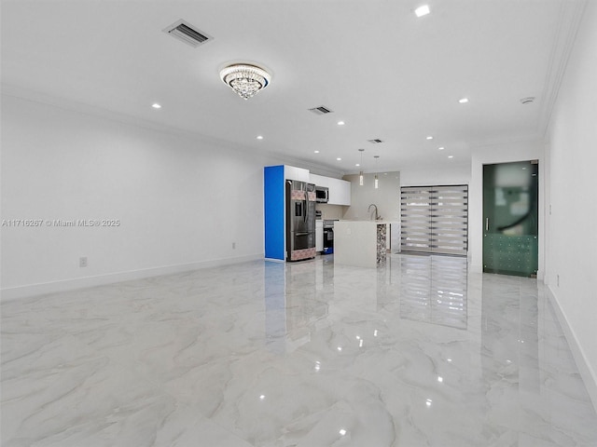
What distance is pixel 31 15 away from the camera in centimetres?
255

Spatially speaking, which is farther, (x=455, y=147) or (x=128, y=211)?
(x=455, y=147)

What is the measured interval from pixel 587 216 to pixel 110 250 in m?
5.63

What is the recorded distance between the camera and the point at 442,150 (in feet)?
24.1

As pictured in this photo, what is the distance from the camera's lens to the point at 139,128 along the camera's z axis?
5.42 meters

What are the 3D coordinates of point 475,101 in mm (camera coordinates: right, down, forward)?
(2297, -1582, 4250)

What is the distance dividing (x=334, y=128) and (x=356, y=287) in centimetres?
271

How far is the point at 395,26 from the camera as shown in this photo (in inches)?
104

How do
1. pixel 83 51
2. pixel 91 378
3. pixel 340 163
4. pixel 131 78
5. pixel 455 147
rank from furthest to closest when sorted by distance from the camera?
pixel 340 163 > pixel 455 147 > pixel 131 78 > pixel 83 51 > pixel 91 378

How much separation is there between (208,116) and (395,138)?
11.4 ft

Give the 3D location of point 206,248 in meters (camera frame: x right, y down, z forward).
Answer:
(-1.83, 0.49, 6.52)

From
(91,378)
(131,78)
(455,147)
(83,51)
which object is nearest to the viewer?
(91,378)

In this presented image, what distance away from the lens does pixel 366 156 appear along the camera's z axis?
26.9ft

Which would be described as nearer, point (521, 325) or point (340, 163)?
point (521, 325)

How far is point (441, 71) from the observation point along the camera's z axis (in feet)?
11.2

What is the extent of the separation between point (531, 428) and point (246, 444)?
142 centimetres

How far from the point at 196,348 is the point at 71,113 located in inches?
158

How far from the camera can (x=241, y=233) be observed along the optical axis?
7.25m

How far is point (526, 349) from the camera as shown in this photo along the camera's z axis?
8.54ft

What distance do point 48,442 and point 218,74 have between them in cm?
334

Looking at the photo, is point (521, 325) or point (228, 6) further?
point (521, 325)

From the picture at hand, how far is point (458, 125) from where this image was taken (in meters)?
5.31

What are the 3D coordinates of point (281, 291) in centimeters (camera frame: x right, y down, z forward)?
(-24, 96, 458)
